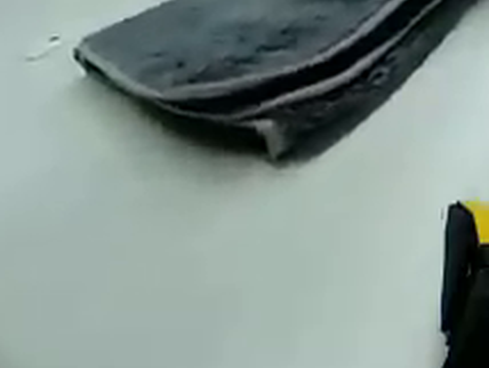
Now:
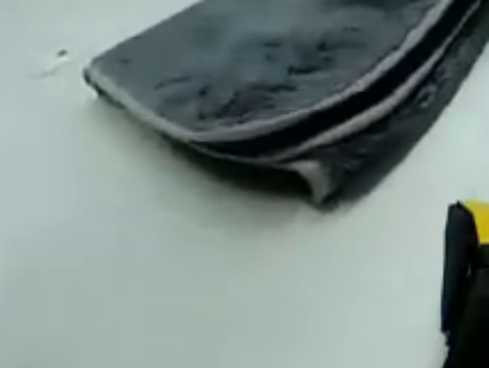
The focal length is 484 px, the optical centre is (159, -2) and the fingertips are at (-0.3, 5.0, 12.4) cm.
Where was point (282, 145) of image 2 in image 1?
[242, 104]
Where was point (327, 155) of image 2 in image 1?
[283, 116]
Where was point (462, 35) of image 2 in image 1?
[418, 28]
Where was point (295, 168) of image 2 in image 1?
[254, 125]
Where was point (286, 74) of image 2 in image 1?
[254, 51]
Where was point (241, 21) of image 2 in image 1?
[220, 10]
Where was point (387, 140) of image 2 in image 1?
[340, 108]
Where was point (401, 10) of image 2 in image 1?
[362, 2]
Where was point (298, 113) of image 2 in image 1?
[257, 77]
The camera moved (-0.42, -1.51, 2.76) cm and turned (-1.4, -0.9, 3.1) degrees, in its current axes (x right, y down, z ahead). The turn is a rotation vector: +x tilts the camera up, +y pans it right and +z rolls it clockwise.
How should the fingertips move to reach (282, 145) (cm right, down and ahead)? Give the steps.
Same point in image 1: (242, 104)
Lens distortion: too large to triangulate
Depth by eye: about 16.1 cm
Right of the camera: about 4.3 cm
Down from the camera: about 5.2 cm
From the fingertips = (right, down, depth) - fingertips = (4.3, 5.2, 16.1) - (-0.3, 5.0, 12.4) = (4.6, 0.2, 3.7) cm
Would closing now pinch that exact spot? no
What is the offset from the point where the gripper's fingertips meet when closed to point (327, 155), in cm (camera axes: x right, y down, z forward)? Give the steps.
Same point in image 1: (283, 116)
Lens distortion: too large to triangulate
Depth by eye: about 15.3 cm
Right of the camera: about 5.8 cm
Down from the camera: about 5.4 cm
From the fingertips = (right, down, depth) - fingertips = (5.8, 5.4, 15.3) - (-0.3, 5.0, 12.4) = (6.1, 0.4, 2.9) cm
Would closing now pinch that exact spot? no
